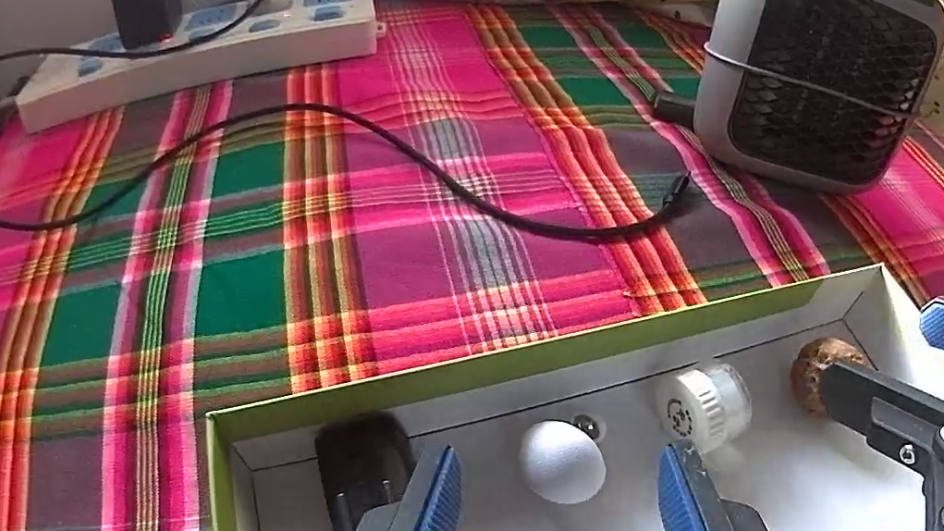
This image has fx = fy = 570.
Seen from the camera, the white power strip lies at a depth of 26 cm.
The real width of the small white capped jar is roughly 3 cm.
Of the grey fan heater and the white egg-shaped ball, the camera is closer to the white egg-shaped ball.
